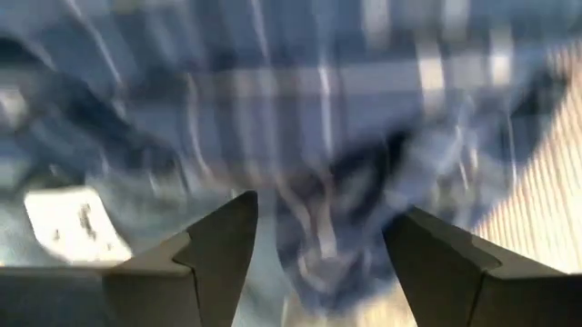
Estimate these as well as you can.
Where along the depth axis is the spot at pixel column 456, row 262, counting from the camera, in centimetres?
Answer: 6.4 cm
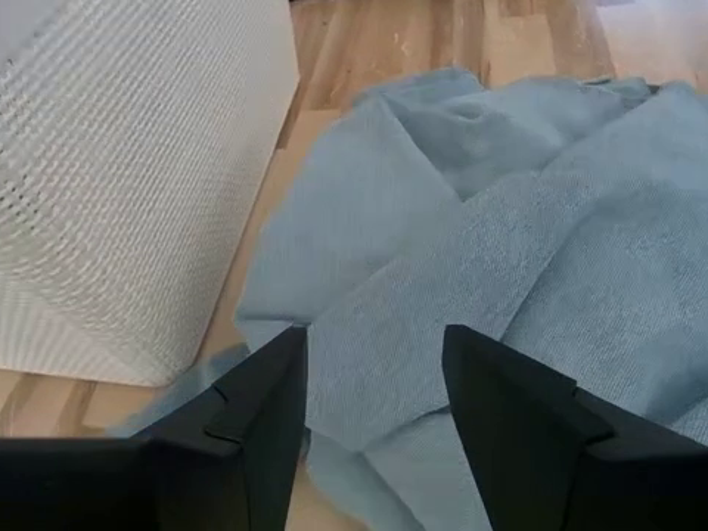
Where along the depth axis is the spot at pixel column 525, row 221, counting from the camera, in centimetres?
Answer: 18.7 cm
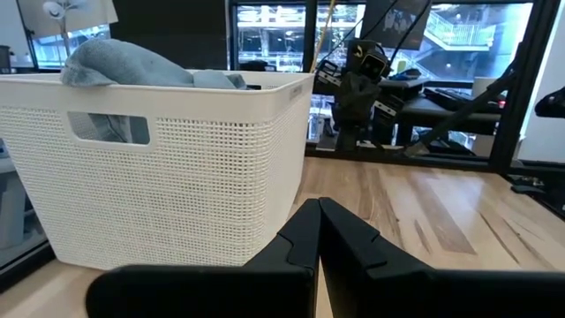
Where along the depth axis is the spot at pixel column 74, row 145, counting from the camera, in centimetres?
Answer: 29.3 cm
